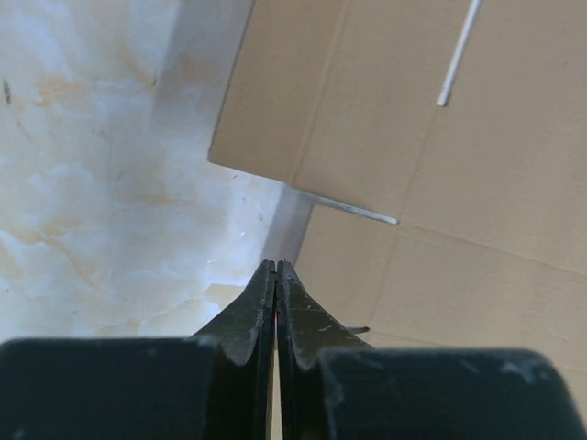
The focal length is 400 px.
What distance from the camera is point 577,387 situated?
0.267 meters

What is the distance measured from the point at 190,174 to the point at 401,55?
0.114 meters

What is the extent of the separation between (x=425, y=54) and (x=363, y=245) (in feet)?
0.320

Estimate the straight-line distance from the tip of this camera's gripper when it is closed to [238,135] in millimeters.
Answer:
63

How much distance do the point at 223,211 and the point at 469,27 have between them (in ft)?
0.493

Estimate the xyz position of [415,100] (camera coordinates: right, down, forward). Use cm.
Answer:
(5.9, -5.9, 19.6)

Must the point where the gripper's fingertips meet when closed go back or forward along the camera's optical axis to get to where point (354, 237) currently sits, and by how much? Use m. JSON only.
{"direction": "forward", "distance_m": 0.051}

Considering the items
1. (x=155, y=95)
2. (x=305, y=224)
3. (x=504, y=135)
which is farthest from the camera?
(x=504, y=135)

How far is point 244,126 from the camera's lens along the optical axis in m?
0.172

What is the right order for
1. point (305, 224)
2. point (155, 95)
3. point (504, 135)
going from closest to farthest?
point (155, 95) < point (305, 224) < point (504, 135)

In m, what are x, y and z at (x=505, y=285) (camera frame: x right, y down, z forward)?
(0.124, 0.038, 0.236)

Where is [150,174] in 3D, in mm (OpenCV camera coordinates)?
(-62, -20, 169)

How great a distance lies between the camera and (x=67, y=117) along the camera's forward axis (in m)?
0.156

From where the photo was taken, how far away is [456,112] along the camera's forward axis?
0.670 feet

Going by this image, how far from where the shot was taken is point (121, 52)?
6.17 inches

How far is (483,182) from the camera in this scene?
0.713 ft

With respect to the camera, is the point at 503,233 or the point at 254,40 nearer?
the point at 254,40

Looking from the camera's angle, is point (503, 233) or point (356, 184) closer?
point (356, 184)

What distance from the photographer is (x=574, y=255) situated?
9.67 inches

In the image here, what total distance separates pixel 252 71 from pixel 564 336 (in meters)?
0.250

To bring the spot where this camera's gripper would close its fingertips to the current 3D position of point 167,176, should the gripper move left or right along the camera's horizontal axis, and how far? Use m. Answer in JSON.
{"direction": "left", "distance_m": 0.049}

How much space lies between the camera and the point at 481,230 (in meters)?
0.223

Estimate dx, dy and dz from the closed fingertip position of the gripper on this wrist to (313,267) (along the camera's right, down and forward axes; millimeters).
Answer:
(16, 4, 47)

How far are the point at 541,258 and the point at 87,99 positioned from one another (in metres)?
0.255

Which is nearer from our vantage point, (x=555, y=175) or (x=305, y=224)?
(x=305, y=224)

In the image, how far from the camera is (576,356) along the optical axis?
0.263 m
